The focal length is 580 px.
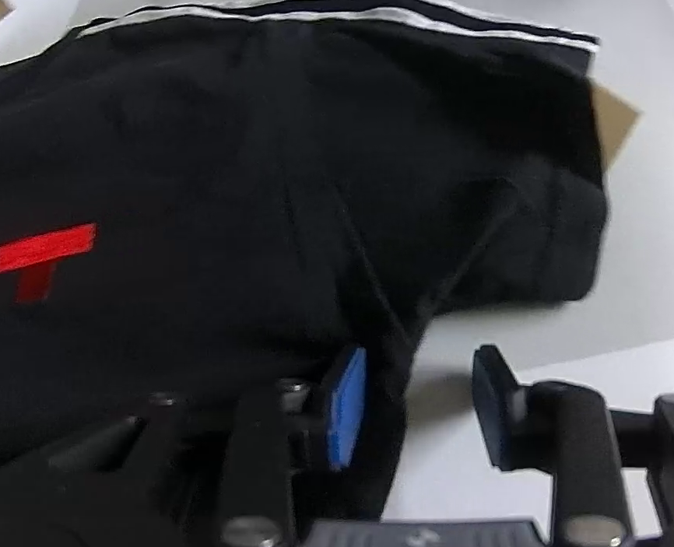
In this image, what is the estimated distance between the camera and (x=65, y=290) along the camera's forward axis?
167 millimetres

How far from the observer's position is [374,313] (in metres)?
0.15

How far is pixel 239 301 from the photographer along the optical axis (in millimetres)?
157

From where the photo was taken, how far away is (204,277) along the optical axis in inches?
6.37

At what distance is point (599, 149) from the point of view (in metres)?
0.18

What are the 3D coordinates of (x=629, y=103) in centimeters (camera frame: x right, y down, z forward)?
(11.9, -6.9, 20.9)

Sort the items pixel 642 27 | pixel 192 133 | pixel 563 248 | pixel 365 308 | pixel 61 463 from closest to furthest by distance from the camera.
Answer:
pixel 61 463 → pixel 365 308 → pixel 563 248 → pixel 192 133 → pixel 642 27

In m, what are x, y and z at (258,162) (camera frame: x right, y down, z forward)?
(-0.027, -0.037, 0.196)

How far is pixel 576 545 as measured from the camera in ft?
0.18

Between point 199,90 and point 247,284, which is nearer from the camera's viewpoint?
point 247,284

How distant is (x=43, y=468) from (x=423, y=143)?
0.523ft

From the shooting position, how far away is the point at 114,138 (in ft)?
0.70

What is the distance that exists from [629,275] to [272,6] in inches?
7.90

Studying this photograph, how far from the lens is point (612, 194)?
0.19 m

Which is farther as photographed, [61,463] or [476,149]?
[476,149]

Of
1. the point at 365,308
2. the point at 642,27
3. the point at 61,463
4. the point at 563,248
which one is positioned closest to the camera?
the point at 61,463

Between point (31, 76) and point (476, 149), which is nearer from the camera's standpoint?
point (476, 149)

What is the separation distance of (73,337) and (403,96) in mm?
140

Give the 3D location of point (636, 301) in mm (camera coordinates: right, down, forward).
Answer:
(97, 11, 173)

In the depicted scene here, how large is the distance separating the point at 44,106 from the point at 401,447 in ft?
0.65

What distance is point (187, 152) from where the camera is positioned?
7.97 inches

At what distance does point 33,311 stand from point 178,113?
94 millimetres
